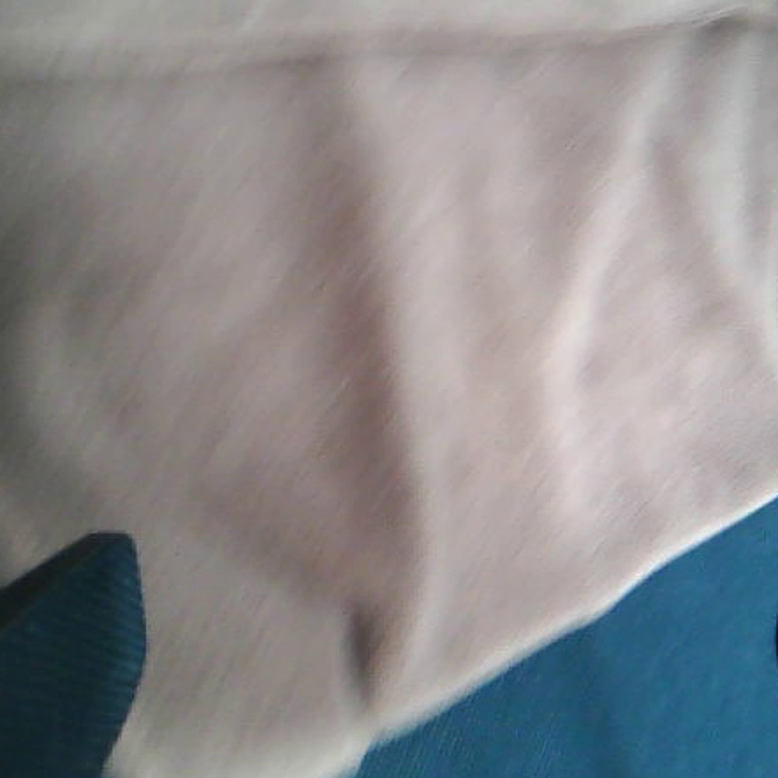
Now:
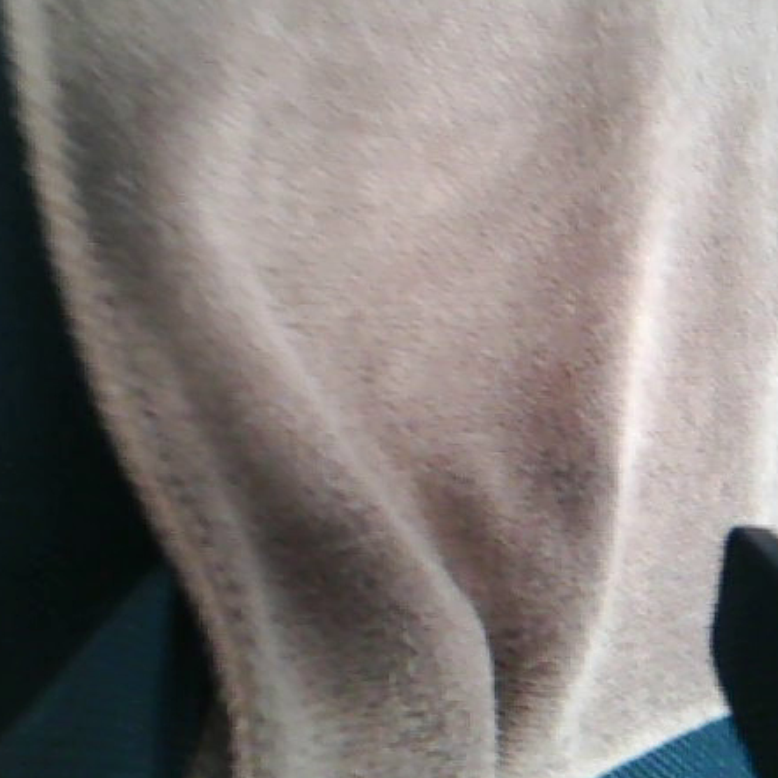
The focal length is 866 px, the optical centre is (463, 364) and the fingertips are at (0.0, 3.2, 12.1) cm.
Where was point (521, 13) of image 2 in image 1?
[262, 165]
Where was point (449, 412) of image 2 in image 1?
[267, 473]
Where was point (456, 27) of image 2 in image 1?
[213, 187]
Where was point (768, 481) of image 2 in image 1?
[570, 447]
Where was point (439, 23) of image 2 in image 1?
[199, 188]
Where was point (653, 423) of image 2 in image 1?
[452, 426]
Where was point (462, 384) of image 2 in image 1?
[273, 450]
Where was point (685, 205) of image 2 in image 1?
[439, 260]
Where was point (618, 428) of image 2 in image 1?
[418, 440]
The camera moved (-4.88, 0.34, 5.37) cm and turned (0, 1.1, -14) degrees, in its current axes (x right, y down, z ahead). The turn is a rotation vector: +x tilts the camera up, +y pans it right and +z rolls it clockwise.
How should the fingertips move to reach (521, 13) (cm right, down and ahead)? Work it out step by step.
Match in image 1: (262, 165)
Lens distortion: small
With the camera's turn undone = (262, 165) rotated by (0, -1.1, 14) degrees = (299, 119)
Parallax in x = 299 − 521 = -222 px
Pixels from centre = 299 − 463 = -164 px
Depth = (focal length × move right − pixels from centre × move ahead) / parallax = (866 × (-4.88) − (-164) × 5.37) / (-222) = (-4226.08 − (-880.68)) / (-222) = -3345.4 / (-222) = 15.1 cm
Right of the camera = (x − centre x) × depth / focal length = (521 − 463) × 15.1 / 866 = 1.0 cm
Down from the camera = (y − centre y) × depth / focal length = (13 − 364) × 15.1 / 866 = -6.1 cm
Offset = (right, down, depth) − fingertips = (1.0, -6.1, 15.1) − (0.0, 3.2, 12.1) = (1.0, -9.3, 3.0) cm
Is that point where the fingertips would close? no
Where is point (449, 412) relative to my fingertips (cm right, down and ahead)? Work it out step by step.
Match in image 1: (267, 473)
Lens distortion: small
With the camera's turn undone = (267, 473) rotated by (0, -1.1, 14) degrees = (229, 421)
Parallax in x = 229 − 449 = -220 px
Pixels from centre = 229 − 463 = -234 px
Depth = (focal length × move right − pixels from centre × move ahead) / parallax = (866 × (-4.88) − (-234) × 5.37) / (-220) = (-4226.08 − (-1256.58)) / (-220) = -2969.5 / (-220) = 13.5 cm
Right of the camera = (x − centre x) × depth / focal length = (449 − 463) × 13.5 / 866 = -0.2 cm
Down from the camera = (y − centre y) × depth / focal length = (412 − 364) × 13.5 / 866 = 0.7 cm
Offset = (right, down, depth) − fingertips = (-0.2, 0.7, 13.5) − (0.0, 3.2, 12.1) = (-0.2, -2.5, 1.4) cm
Is that point where the fingertips would close? no
